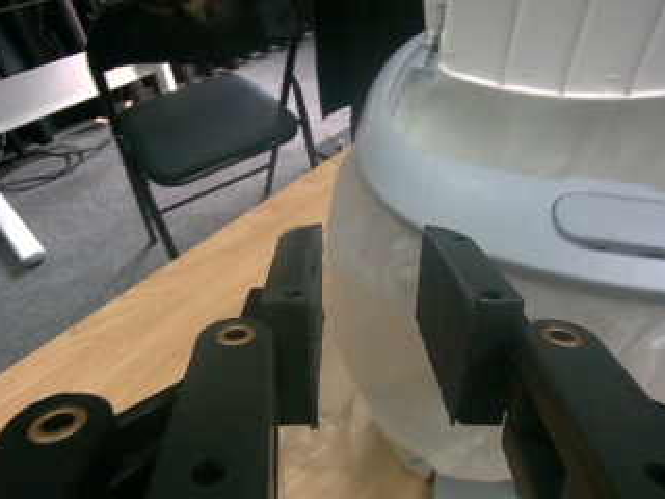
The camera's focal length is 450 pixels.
distance camera the spot at (x=366, y=437)
Report lengths in mm. 343
What's the range from the camera to the spot at (x=609, y=129)? Report lengths in mm. 259
Depth check: is the spot at (x=572, y=86) in front of the spot at (x=424, y=204) from the camera's point of view? No
how about the spot at (x=622, y=335), is it farther than 330 millimetres from the camera No
How much more remote from the camera is the spot at (x=173, y=308) than the spot at (x=599, y=98)? Report lengths in mm. 200
Work out how far the spot at (x=599, y=98) is from the spot at (x=622, y=335). Report lengths in mm. 164
